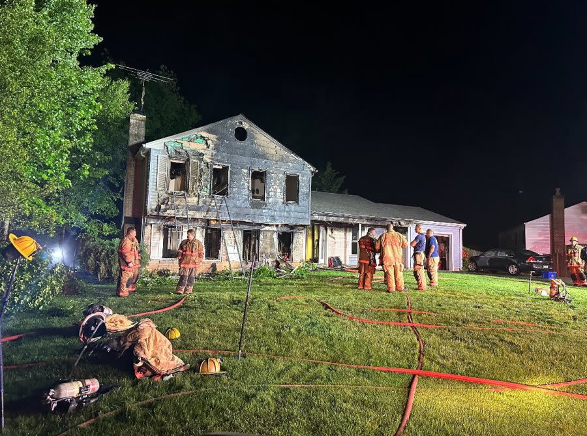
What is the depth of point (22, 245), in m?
3.229
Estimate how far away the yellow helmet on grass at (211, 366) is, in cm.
425.0
